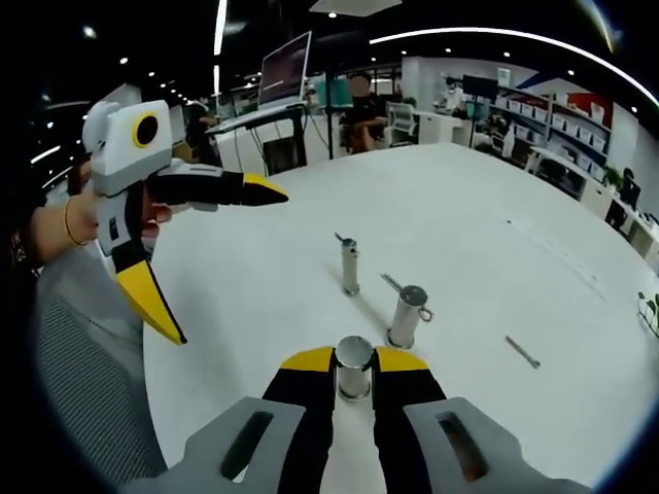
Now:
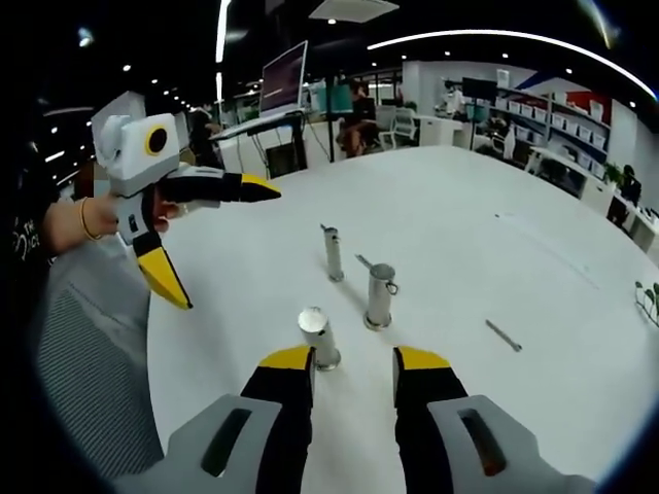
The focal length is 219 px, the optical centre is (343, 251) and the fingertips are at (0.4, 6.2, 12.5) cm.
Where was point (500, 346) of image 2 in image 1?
[519, 363]
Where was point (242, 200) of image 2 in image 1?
[243, 203]
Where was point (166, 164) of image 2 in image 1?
[156, 158]
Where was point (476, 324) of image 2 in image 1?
[493, 341]
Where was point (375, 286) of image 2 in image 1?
[405, 311]
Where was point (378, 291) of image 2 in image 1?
[407, 316]
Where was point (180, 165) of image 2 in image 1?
[173, 161]
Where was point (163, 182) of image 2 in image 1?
[152, 180]
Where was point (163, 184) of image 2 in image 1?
[152, 182]
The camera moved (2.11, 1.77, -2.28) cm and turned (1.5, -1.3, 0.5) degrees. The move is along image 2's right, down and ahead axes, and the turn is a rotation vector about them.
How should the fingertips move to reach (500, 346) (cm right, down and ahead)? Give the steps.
Same point in image 1: (519, 363)
Lens distortion: too large to triangulate
Estimated depth ~ 15.6 cm
Right of the camera ~ 15.2 cm
Down from the camera ~ 9.3 cm
From the fingertips = (right, down, depth) - fingertips = (15.2, 9.3, 15.6) - (0.4, 6.2, 12.5) = (14.8, 3.1, 3.1) cm
Between the fingers? no
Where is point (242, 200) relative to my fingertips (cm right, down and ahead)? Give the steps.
Same point in image 1: (243, 203)
Lens distortion: too large to triangulate
Estimated depth ~ 21.5 cm
Right of the camera ~ -11.0 cm
Down from the camera ~ -5.5 cm
From the fingertips = (right, down, depth) - fingertips = (-11.0, -5.5, 21.5) - (0.4, 6.2, 12.5) = (-11.4, -11.7, 9.0) cm
Between the fingers? no
